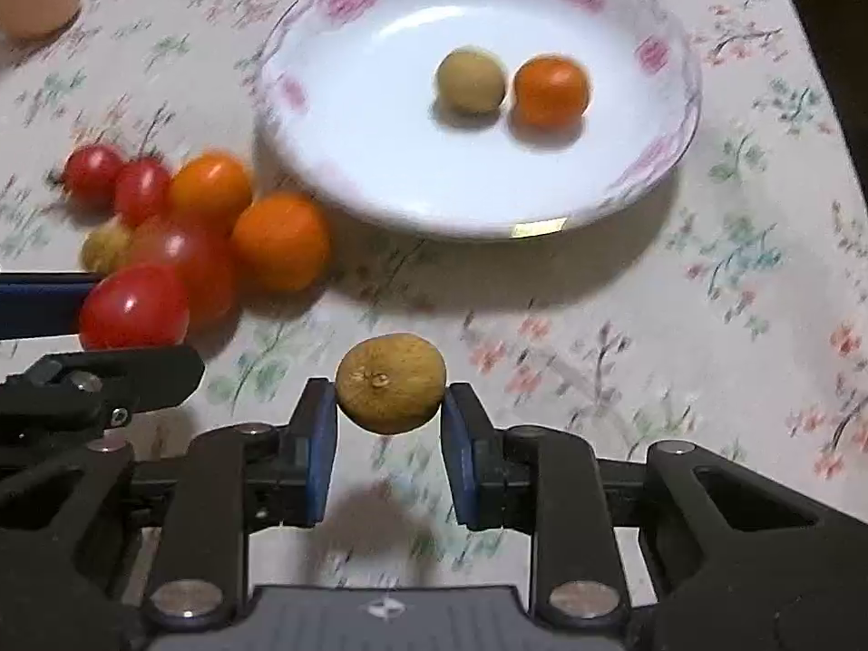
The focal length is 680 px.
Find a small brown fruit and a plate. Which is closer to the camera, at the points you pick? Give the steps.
Small brown fruit: at (390, 383), depth ~ 14.1 cm
Plate: at (672, 138), depth ~ 24.2 cm
Compare the depths: 14.1 < 24.2
Closer to the camera: small brown fruit
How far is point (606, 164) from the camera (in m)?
0.261
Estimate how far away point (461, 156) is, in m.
0.278
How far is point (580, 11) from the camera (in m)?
0.309
